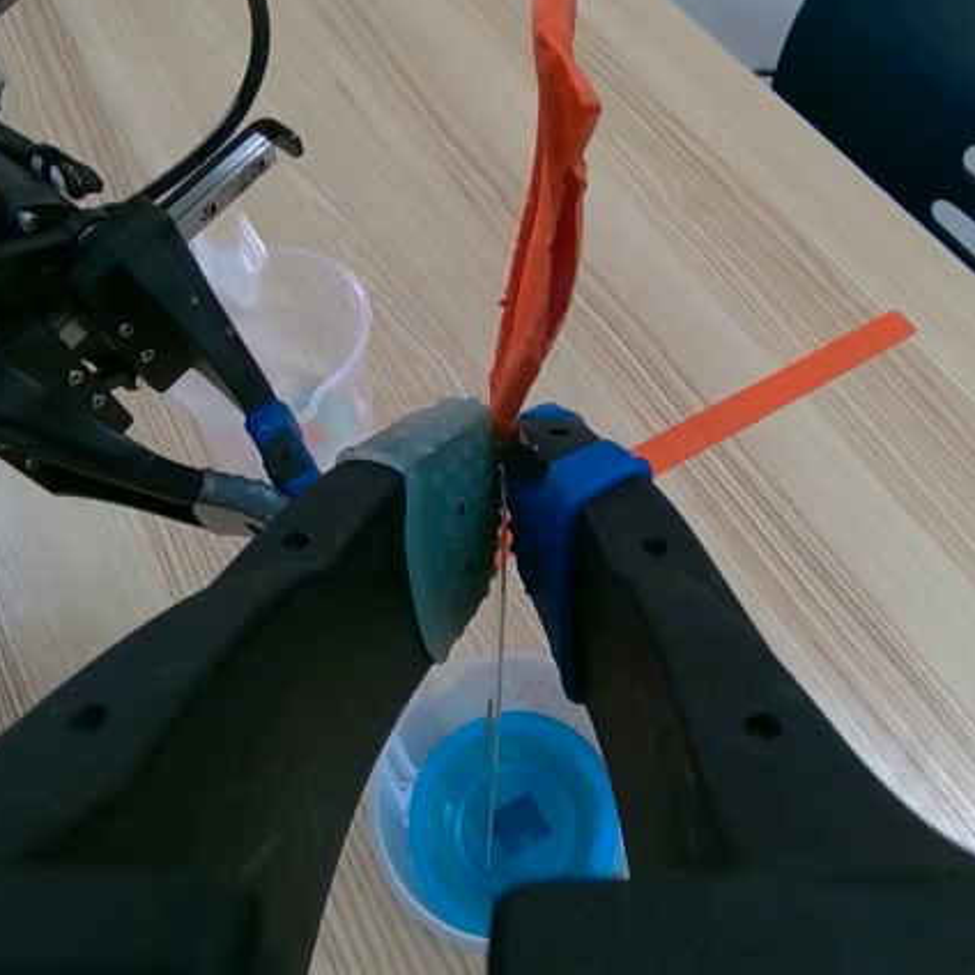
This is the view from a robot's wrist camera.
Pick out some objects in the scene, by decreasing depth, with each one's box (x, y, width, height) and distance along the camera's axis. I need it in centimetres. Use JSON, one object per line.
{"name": "clear plastic cup", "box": [170, 216, 203, 262], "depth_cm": 41.9}
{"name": "clear plastic cup", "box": [370, 653, 255, 294], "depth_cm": 36.1}
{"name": "blue liquid", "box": [409, 711, 212, 225], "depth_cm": 36.1}

